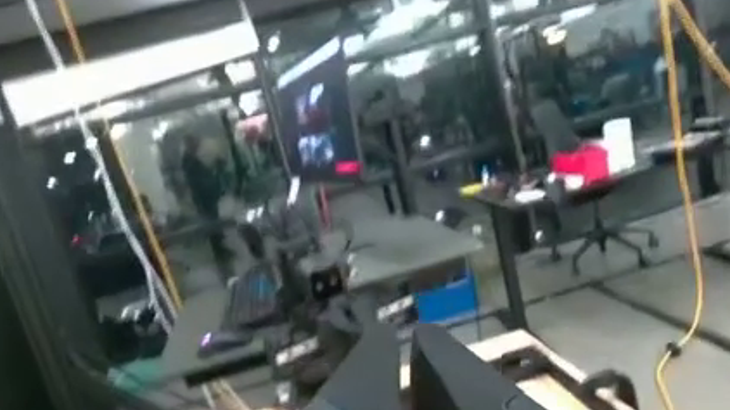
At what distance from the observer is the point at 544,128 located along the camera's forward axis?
3486 millimetres

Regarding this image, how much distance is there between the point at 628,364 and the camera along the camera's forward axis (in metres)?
2.408

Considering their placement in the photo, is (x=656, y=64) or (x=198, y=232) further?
(x=656, y=64)

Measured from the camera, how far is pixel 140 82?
10.942ft

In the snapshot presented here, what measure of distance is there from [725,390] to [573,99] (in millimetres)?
2194

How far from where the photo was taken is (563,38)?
12.290ft

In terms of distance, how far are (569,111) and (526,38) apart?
1.808ft

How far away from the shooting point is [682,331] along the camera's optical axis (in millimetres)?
2565

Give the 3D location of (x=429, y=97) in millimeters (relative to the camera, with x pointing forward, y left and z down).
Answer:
(3675, -413, -679)

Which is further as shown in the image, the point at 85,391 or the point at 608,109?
the point at 608,109

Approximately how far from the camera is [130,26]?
3298mm

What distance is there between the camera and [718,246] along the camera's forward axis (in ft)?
11.039

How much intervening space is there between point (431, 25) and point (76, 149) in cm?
229.1

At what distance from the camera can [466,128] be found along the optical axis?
12.151 ft

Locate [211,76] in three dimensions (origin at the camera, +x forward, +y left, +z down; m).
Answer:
(3.432, 0.925, -0.768)

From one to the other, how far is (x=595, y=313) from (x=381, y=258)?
2.038 meters

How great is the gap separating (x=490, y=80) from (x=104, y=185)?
249.4 centimetres

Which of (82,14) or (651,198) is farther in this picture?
(651,198)

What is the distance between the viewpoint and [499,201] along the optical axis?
98.61 inches

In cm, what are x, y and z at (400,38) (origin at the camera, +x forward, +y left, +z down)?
(362.5, -22.0, -103.4)

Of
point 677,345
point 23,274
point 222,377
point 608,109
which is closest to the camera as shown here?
point 23,274

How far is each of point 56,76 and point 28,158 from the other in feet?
1.642

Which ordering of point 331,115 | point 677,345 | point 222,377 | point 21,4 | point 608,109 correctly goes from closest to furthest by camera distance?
point 222,377
point 331,115
point 677,345
point 21,4
point 608,109
